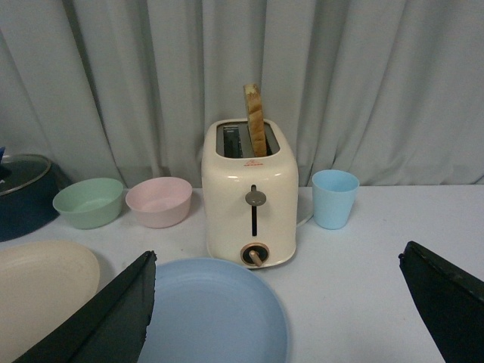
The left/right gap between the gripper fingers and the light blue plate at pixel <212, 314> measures 4.6 cm to the left.
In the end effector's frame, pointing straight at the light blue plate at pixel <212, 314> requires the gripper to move down.
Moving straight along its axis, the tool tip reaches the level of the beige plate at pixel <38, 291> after 20.3 cm.
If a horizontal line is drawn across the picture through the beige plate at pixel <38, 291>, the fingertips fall above it.
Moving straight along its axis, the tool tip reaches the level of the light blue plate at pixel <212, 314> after 16.6 cm.
